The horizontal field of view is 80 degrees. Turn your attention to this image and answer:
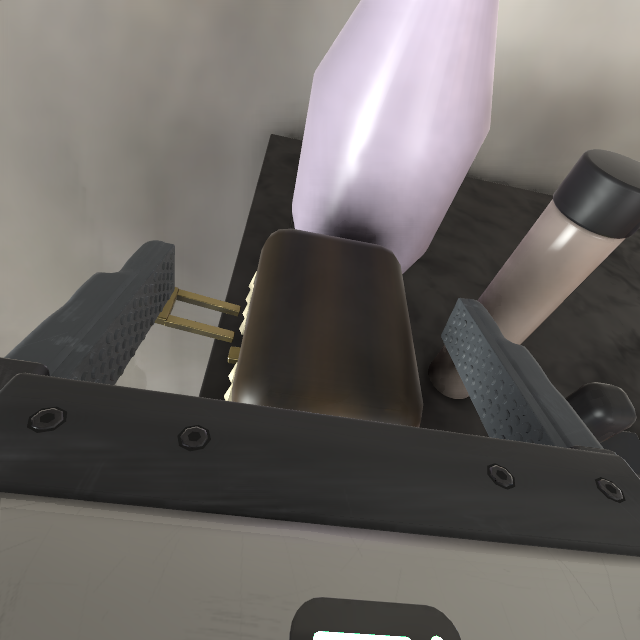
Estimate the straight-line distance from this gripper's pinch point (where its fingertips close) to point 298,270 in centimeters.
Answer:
2.5

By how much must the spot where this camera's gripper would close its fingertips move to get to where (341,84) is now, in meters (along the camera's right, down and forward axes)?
(0.011, -0.101, 0.029)

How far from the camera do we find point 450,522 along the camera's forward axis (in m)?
0.055

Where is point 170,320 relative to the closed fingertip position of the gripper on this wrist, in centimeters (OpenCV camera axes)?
(-6.4, 1.1, 1.2)

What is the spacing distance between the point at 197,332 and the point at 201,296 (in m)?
0.019

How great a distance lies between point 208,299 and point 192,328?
1.8 centimetres

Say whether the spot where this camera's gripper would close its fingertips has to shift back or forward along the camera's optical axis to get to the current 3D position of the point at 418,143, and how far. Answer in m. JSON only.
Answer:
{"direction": "forward", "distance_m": 0.027}

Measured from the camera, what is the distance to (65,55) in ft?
1.339

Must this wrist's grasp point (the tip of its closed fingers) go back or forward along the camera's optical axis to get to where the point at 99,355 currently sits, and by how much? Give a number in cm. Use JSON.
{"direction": "back", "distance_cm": 6.1}

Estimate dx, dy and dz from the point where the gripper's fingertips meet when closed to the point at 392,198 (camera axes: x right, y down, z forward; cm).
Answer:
(3.9, -5.4, 4.9)

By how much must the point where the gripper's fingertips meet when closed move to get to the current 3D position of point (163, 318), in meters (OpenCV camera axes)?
(-0.066, 0.010, 0.010)

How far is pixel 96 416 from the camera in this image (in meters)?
0.057

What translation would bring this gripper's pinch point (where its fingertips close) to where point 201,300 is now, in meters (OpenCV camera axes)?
(-0.054, 0.002, 0.025)

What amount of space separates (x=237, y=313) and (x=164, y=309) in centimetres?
3.3

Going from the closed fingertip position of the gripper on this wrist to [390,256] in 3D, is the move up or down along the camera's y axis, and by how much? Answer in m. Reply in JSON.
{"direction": "up", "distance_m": 0.022}

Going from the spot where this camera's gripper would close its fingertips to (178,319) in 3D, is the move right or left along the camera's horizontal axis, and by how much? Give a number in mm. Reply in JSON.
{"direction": "left", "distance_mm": 61}

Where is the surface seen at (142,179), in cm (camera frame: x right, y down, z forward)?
(-23.8, -18.9, 51.3)

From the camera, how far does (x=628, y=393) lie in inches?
11.06

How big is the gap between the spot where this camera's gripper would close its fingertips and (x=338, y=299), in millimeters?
16

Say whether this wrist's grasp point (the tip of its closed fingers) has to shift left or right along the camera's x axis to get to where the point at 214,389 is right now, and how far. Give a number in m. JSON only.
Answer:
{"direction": "left", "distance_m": 0.059}
